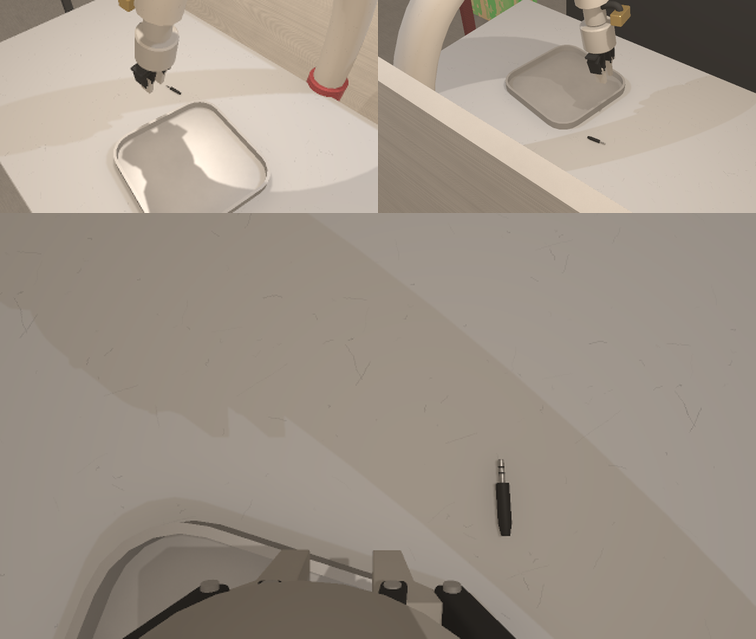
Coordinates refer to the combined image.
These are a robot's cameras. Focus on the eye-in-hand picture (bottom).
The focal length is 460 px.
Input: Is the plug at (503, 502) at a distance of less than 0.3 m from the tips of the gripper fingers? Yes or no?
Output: yes
